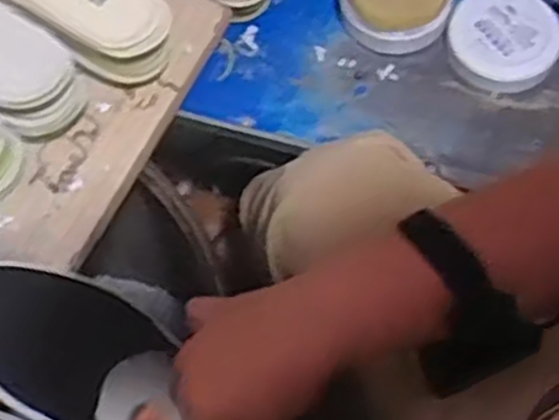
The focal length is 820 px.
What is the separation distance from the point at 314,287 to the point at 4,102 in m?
0.309

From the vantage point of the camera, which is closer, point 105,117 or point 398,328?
point 398,328

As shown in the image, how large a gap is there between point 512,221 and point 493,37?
388 mm

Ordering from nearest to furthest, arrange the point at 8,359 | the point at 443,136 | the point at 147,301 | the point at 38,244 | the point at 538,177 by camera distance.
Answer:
the point at 538,177 → the point at 8,359 → the point at 38,244 → the point at 443,136 → the point at 147,301

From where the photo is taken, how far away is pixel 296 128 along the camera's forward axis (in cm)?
73.6

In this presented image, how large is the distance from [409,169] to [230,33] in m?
0.252

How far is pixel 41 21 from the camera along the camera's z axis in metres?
0.663

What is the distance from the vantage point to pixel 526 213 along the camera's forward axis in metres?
0.417

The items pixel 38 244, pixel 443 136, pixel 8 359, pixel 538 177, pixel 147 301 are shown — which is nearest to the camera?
pixel 538 177

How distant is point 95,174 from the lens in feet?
2.209

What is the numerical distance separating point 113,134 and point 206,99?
3.85 inches

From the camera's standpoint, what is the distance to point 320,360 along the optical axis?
1.437ft

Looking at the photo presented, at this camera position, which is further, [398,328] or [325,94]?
[325,94]

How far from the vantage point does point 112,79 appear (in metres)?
0.698

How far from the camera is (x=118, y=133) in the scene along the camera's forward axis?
27.32 inches

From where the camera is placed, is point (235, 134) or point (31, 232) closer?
point (31, 232)

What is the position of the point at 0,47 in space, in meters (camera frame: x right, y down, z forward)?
(-0.211, -0.124, 0.634)

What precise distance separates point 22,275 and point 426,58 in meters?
0.406

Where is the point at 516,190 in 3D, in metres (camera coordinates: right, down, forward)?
(0.123, -0.010, 0.418)

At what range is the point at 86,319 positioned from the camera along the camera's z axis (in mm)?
598

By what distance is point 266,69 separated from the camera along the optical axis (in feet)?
2.528

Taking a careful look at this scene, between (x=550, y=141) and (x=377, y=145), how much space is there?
187 mm

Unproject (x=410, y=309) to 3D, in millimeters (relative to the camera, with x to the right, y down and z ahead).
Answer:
(68, 52, 423)
